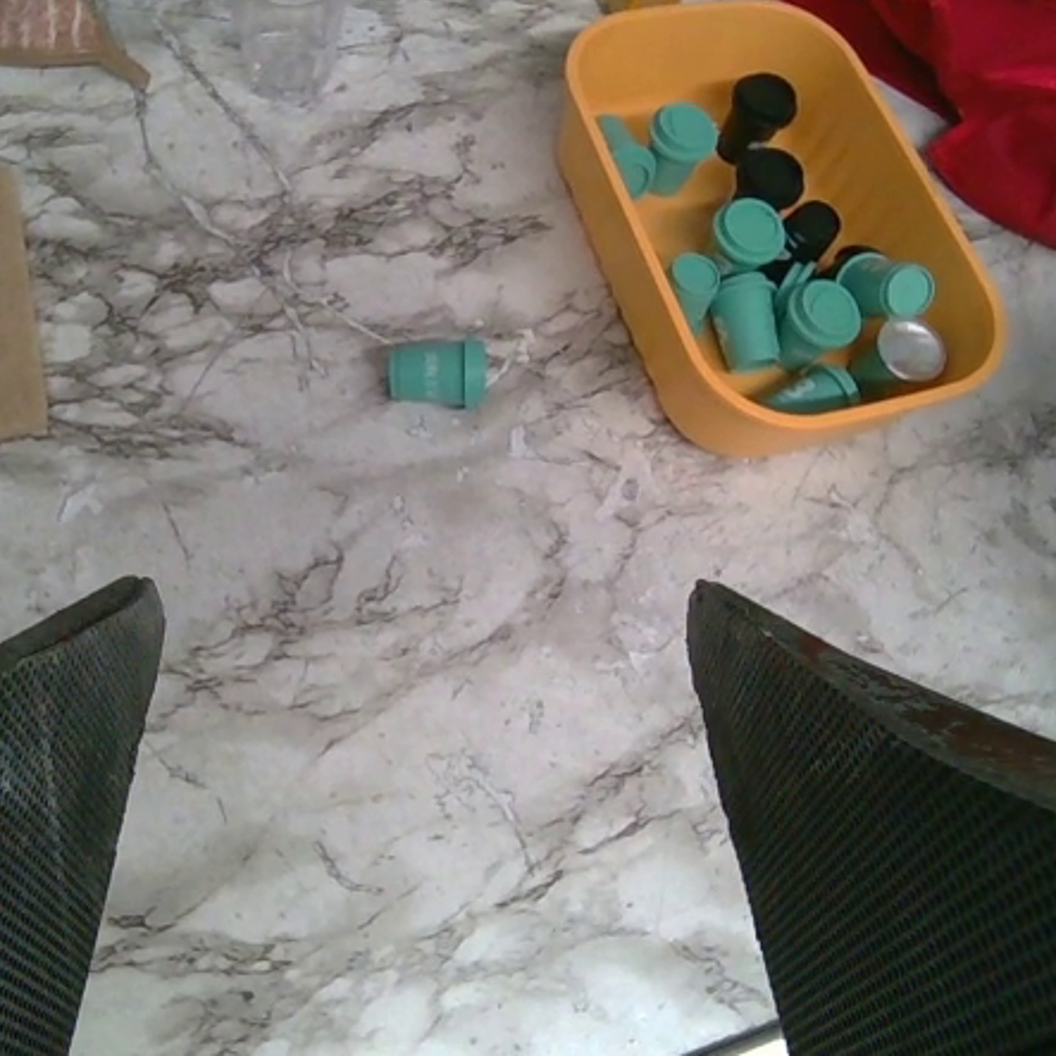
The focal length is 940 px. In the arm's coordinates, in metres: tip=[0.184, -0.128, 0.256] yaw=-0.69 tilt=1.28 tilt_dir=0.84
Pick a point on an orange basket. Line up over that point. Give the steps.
Orange basket: pixel (640, 60)
Going straight down, the gripper lands at: (343, 768)
Gap right in the picture ≈ 0.146 m
Gap up in the picture ≈ 0.364 m
Picture right, in the arm's axes = (cos(yaw), sin(yaw)) = (cos(-0.69), sin(-0.69)) = (0.771, -0.637)
Picture up, in the arm's axes = (-sin(yaw), cos(yaw)) = (0.637, 0.771)
Move = gap right * picture right + gap up * picture up = 0.146 * (0.771, -0.637) + 0.364 * (0.637, 0.771) = (0.344, 0.188) m
New position = tip + move = (0.184, -0.128) + (0.344, 0.188) = (0.528, 0.060) m
Length of the move = sqrt(0.344^2 + 0.188^2) = 0.392 m
Lined up before moving (within 0.02 m)? 0.392 >= 0.02, so no
